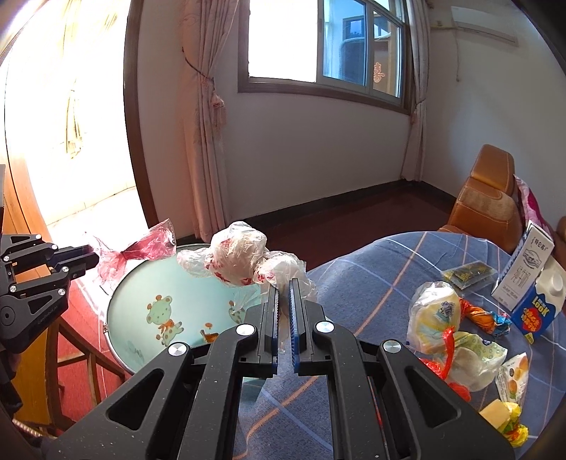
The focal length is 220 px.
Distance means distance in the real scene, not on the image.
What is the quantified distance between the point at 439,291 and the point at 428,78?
8.622 feet

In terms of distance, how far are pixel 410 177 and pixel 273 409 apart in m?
2.592

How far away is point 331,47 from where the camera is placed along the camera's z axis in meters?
1.106

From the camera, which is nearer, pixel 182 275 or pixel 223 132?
pixel 182 275

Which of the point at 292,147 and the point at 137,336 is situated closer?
the point at 137,336

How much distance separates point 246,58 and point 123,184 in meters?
2.173

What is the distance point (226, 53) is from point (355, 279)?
44.06 inches

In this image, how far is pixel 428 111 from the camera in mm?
1730

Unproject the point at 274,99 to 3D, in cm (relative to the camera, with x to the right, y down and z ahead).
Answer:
(-2.9, -73.9, 106.0)

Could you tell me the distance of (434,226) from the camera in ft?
5.197

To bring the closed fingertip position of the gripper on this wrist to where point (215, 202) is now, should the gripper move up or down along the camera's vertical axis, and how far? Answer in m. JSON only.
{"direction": "up", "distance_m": 0.178}

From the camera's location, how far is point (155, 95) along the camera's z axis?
718 mm

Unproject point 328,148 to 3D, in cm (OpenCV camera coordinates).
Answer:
(34.0, -59.2, 144.2)

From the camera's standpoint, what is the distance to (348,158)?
1.599 m

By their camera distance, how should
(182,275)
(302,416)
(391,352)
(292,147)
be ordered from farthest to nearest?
(292,147), (182,275), (302,416), (391,352)

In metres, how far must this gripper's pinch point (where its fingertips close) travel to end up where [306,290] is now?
0.016

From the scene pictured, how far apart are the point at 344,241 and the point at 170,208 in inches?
41.98

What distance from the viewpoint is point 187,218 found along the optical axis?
1110 millimetres

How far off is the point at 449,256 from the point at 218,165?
95.3cm

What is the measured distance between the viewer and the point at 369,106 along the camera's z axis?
4.736ft

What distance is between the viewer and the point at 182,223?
111.0 centimetres

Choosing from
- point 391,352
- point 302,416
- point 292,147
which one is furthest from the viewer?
point 292,147

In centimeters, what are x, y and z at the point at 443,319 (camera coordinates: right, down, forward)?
(15.4, 8.2, 15.0)

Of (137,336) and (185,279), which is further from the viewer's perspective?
(185,279)

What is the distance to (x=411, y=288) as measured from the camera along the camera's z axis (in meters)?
0.234

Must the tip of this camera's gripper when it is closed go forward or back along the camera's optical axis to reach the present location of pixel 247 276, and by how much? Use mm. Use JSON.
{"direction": "forward", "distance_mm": 31}

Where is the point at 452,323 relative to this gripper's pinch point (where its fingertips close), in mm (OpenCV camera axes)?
(168, 53, 20)
